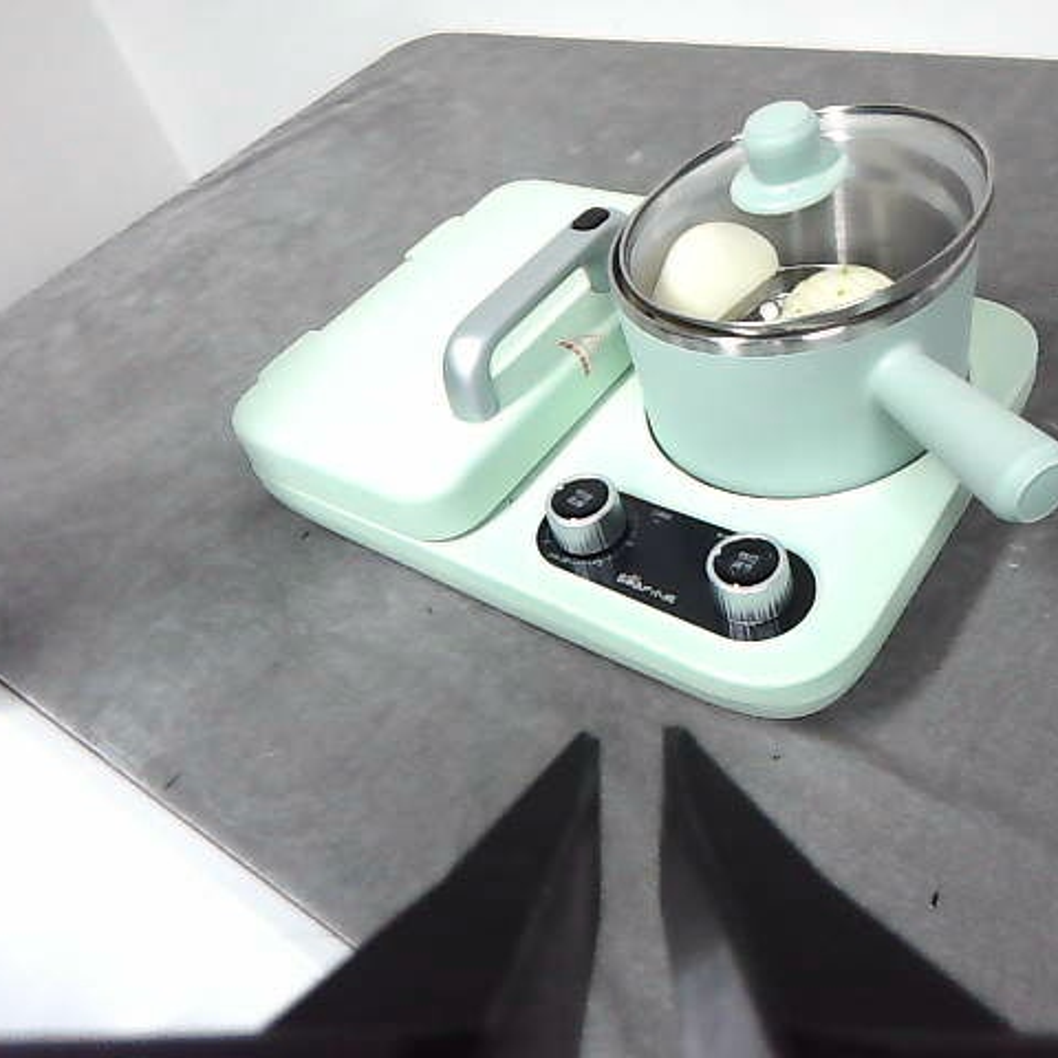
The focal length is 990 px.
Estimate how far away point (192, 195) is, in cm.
93.7
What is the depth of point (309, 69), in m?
1.266
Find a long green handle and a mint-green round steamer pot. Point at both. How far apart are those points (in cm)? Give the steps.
Long green handle: pixel (970, 430), depth ≈ 35.2 cm
Mint-green round steamer pot: pixel (794, 408), depth ≈ 39.8 cm
Gap in the image plane ≈ 5.6 cm
Depth gap = 39.8 − 35.2 = 4.6 cm
Distance = √(gap in the image plane² + depth gap²) = √(5.6² + 4.6²) = 7.2 cm
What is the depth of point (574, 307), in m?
0.497
